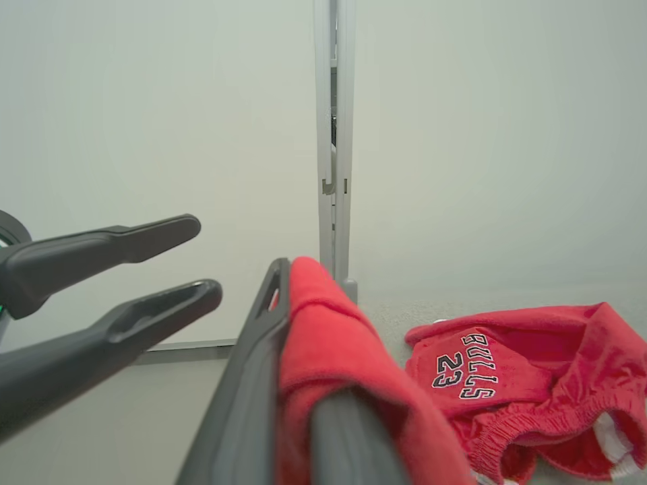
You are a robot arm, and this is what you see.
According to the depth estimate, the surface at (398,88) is 74 cm from the camera.
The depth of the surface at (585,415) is 25 cm.
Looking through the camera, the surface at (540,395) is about 27 cm away.
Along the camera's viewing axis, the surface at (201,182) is 75 cm out.
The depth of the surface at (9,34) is 57 cm.
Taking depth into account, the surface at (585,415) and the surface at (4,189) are 105 cm apart.
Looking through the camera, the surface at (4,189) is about 67 cm away.
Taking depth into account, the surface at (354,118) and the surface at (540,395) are 63 cm apart.
